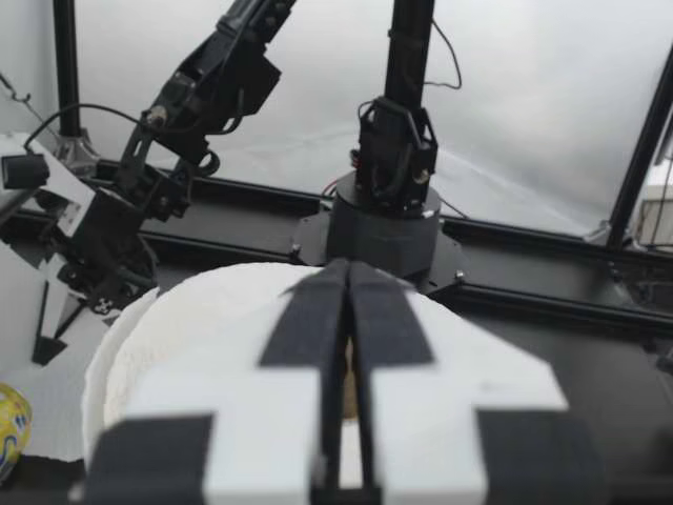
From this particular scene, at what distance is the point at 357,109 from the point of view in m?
0.755

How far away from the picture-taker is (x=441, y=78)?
2.359ft

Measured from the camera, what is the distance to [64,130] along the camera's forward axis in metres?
0.788
